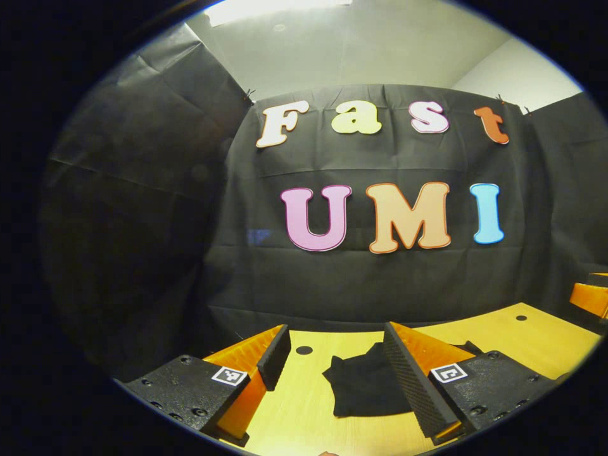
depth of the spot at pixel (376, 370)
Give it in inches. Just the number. 14.0
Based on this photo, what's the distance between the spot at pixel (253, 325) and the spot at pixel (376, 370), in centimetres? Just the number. 64.0
